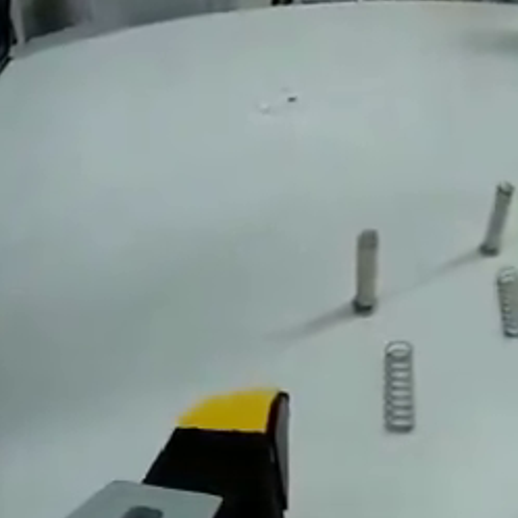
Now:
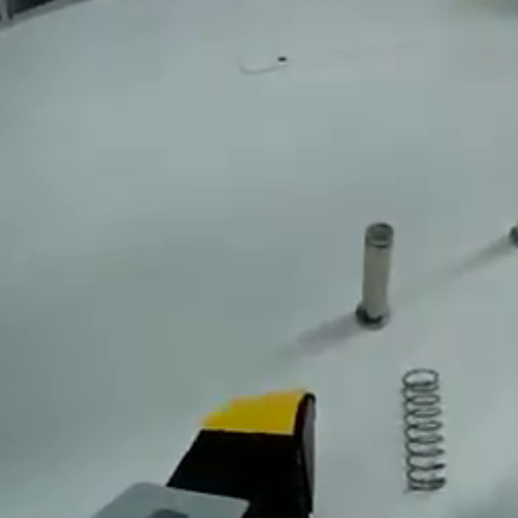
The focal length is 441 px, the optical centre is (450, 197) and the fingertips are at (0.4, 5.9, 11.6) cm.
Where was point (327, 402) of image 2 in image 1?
[304, 393]
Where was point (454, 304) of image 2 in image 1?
[429, 298]
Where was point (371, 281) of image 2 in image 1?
[362, 278]
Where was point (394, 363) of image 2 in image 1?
[379, 340]
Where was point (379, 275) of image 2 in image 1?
[368, 272]
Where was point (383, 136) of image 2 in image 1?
[376, 164]
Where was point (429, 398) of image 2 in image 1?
[405, 365]
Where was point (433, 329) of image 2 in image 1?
[411, 316]
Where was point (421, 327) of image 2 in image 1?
[401, 315]
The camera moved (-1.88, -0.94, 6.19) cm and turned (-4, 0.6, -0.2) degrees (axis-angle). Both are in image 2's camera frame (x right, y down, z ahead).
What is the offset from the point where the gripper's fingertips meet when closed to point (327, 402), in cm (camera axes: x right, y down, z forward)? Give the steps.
Same point in image 1: (304, 393)
Lens distortion: too large to triangulate
Depth by eye ≈ 16.8 cm
Right of the camera ≈ -5.2 cm
Down from the camera ≈ 8.7 cm
From the fingertips = (right, down, depth) - fingertips = (-5.2, 8.7, 16.8) - (0.4, 5.9, 11.6) = (-5.6, 2.8, 5.2) cm
If I closed now, would that point be between the fingertips? no
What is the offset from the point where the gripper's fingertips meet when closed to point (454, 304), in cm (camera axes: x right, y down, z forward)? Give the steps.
Same point in image 1: (429, 298)
Lens distortion: small
Corrected for the turn = (429, 298) rotated by (4, -0.6, 0.2) degrees = (424, 266)
Shift in y = 266 - 304 = -38 px
Pixels from centre = 266 - 197 = 69 px
Depth = (focal length · move down - pixels from centre · move ahead) / shift = (441 · (-0.94) - 69 · 6.19) / (-38) = (-414.54 - 427.11) / (-38) = -841.65 / (-38) = 22.1 cm
Right of the camera = (x - centre x) · depth / focal length = (454 - 450) · 22.1 / 441 = 0.2 cm
Down from the camera = (y - centre y) · depth / focal length = (304 - 197) · 22.1 / 441 = 5.4 cm
From the fingertips = (right, down, depth) - fingertips = (0.2, 5.4, 22.1) - (0.4, 5.9, 11.6) = (-0.2, -0.5, 10.5) cm
If I closed now, would that point be between the fingertips? no
